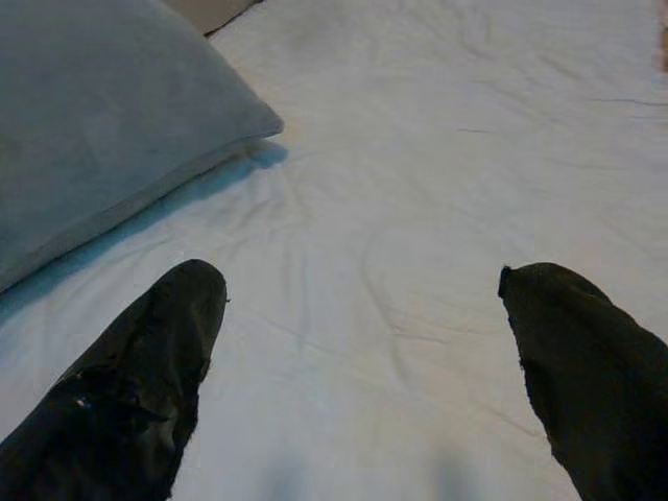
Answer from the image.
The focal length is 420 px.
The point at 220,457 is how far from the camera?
It's 21.6cm away.
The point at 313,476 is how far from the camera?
It's 21.2cm away.
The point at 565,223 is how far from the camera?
It's 33.7cm away.
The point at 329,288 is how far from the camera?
It's 29.1cm away.
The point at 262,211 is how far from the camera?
It's 35.0cm away.
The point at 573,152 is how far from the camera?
It's 40.4cm away.
